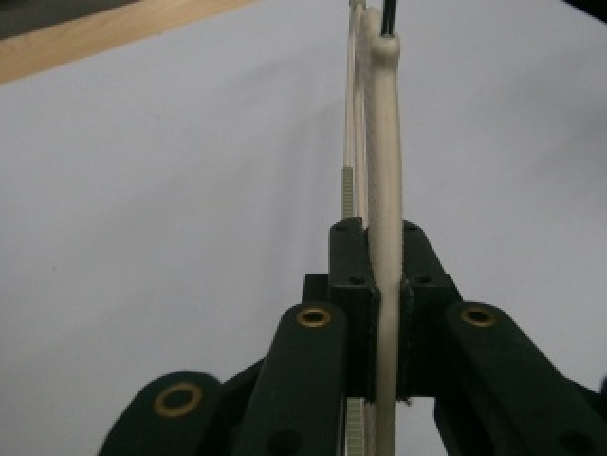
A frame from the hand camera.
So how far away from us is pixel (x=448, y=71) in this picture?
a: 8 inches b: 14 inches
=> b
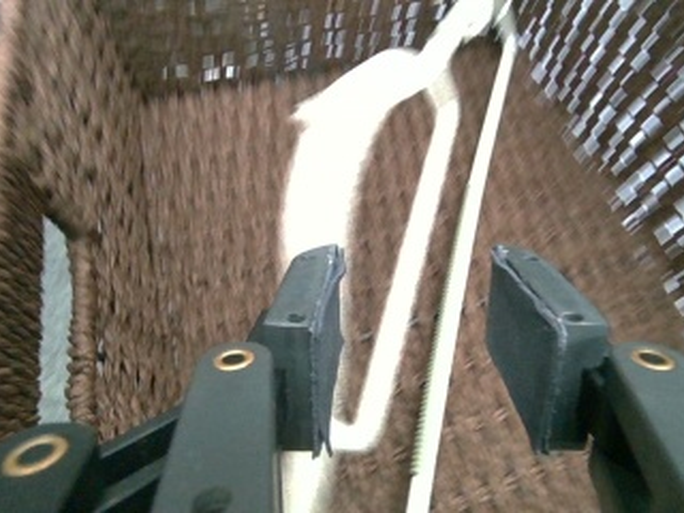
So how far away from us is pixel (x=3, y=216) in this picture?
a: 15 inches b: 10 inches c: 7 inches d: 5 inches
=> d
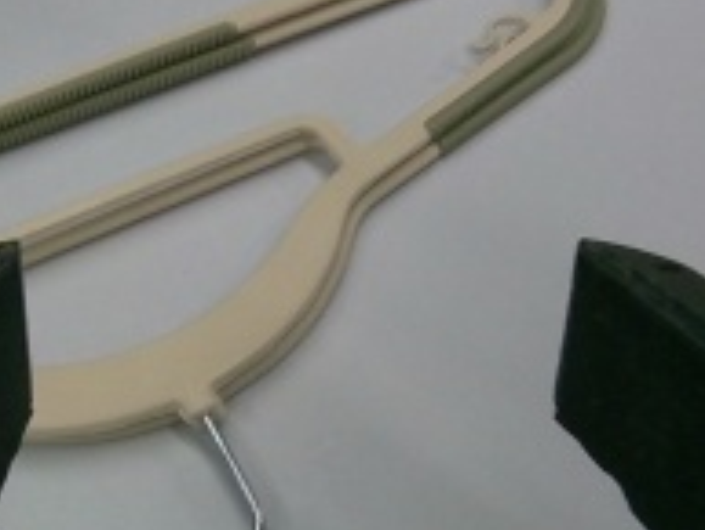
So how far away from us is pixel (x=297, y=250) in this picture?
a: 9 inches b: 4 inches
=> a
